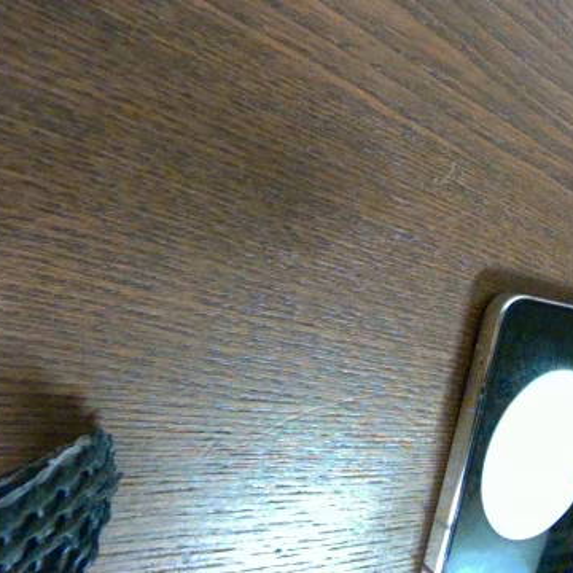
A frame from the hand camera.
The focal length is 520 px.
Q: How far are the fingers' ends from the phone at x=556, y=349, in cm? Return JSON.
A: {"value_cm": 8.9}
